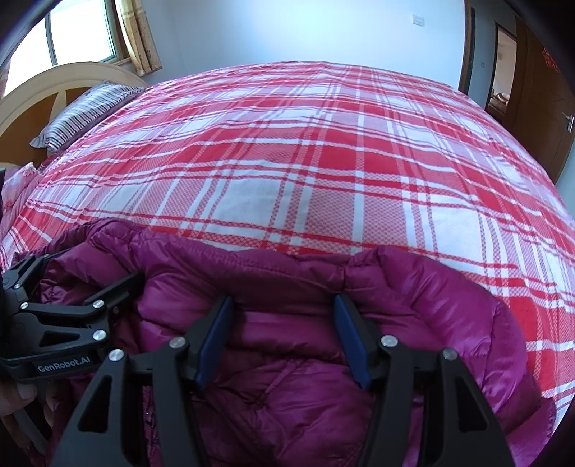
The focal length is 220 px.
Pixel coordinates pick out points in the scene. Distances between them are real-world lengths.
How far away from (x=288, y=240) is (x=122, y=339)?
11.2cm

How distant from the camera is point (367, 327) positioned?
82 mm

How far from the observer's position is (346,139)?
0.191 metres

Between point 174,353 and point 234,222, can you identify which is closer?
point 174,353

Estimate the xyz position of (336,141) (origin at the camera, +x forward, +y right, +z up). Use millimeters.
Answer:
(189, 53, 98)

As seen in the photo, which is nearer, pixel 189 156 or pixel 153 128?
pixel 189 156

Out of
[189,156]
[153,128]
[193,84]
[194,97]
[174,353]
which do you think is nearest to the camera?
[174,353]

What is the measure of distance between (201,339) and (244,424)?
49mm

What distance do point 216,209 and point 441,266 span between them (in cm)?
14.7

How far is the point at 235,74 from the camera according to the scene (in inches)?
21.52

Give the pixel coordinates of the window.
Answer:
[83,40]

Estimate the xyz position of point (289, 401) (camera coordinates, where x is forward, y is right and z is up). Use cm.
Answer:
(8.2, 0.4, -7.2)

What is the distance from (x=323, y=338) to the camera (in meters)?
0.098

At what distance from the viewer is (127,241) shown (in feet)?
0.421

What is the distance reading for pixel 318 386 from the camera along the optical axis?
8.4cm

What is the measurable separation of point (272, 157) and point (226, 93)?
31.5cm

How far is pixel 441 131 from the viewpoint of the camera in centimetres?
21.4

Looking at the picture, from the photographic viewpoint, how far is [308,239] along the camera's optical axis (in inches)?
4.87
